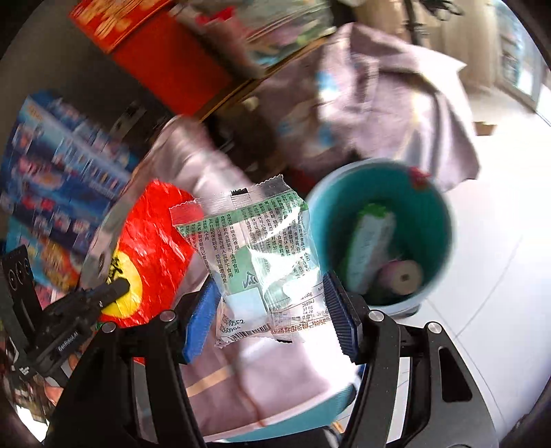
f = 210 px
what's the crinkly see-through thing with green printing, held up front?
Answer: a plastic wrapper
distance camera the teal bin at [437, 207]
I need it in cm.
Answer: roughly 23.3 centimeters
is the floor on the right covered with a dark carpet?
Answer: no, it's pale tile
For point [176, 136] and the pink roll at [401, 277], how much farther from the camera is the first (cm)?
Answer: roughly 19.4 centimeters
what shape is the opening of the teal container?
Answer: it's round.
From the pink roll at [401, 277], how far is the red wrapper at [152, 241] (cm)?
Answer: roughly 33.3 centimeters
Depth estimate for point [384, 72], please. I need it in cm.
Answer: roughly 27.6 centimeters
